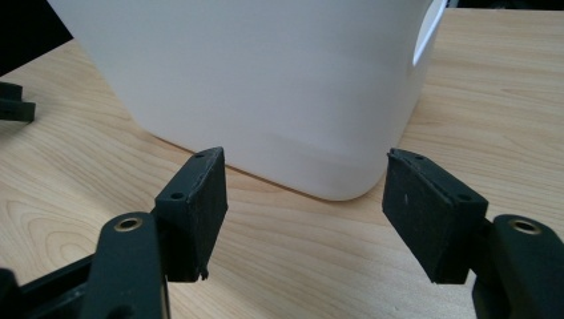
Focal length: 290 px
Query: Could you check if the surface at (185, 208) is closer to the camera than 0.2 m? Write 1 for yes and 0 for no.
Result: 1
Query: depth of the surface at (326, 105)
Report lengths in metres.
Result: ~0.139 m
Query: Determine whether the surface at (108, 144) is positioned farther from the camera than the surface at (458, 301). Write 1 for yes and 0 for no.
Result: 1
